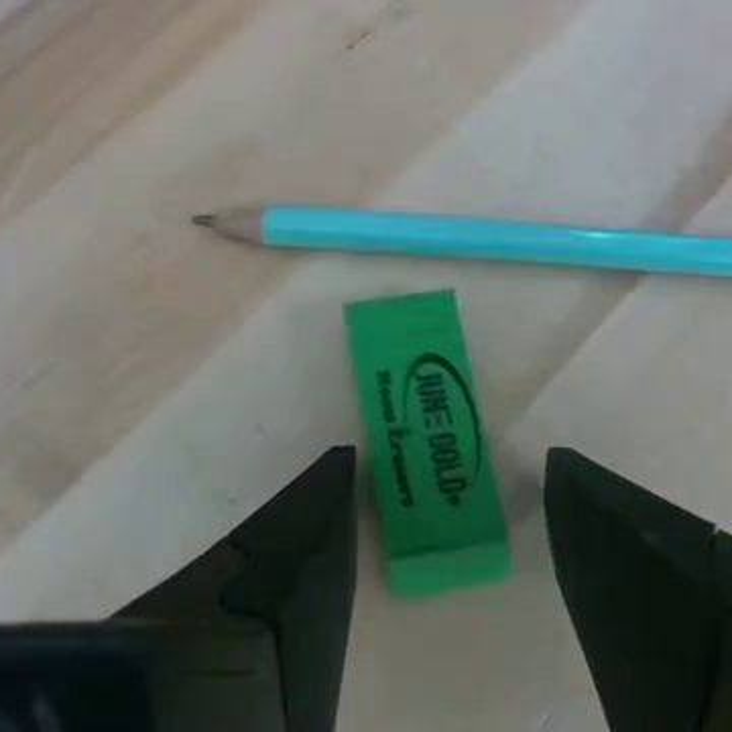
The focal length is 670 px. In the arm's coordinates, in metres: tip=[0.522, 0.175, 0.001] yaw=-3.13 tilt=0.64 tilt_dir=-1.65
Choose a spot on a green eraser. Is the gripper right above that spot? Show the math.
Green eraser: at (425, 472)
Going straight down, the gripper lands at: (468, 474)
Offset right in the picture ~ -0.007 m
Offset up in the picture ~ 0.000 m
Picture right, in the arm's axes = (cos(yaw), sin(yaw)) = (cos(-3.13), sin(-3.13)) = (-1.000, -0.012)
Picture up, in the arm's axes = (-sin(yaw), cos(yaw)) = (0.012, -1.000)
Move = offset right * picture right + offset up * picture up = -0.007 * (-1.000, -0.012) + 0.000 * (0.012, -1.000) = (0.007, 0.000) m
Goal = tip + move = (0.522, 0.175) + (0.007, 0.000) = (0.529, 0.175) m
Length of the move = sqrt(0.007**2 + 0.000**2) = 0.007 m
Lined up (within 0.02 m)? 0.007 < 0.02, so yes
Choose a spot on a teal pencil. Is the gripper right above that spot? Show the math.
Teal pencil: at (631, 251)
Going straight down, the gripper lands at: (468, 474)
Offset right in the picture ~ 0.029 m
Offset up in the picture ~ 0.039 m
Picture right, in the arm's axes = (cos(yaw), sin(yaw)) = (cos(-3.13), sin(-3.13)) = (-1.000, -0.012)
Picture up, in the arm's axes = (-sin(yaw), cos(yaw)) = (0.012, -1.000)
Move = offset right * picture right + offset up * picture up = 0.029 * (-1.000, -0.012) + 0.039 * (0.012, -1.000) = (-0.029, -0.039) m
Goal = tip + move = (0.522, 0.175) + (-0.029, -0.039) = (0.493, 0.136) m
Length of the move = sqrt((-0.029)**2 + (-0.039)**2) = 0.049 m
Lined up (within 0.02 m)? 0.049 >= 0.02, so no
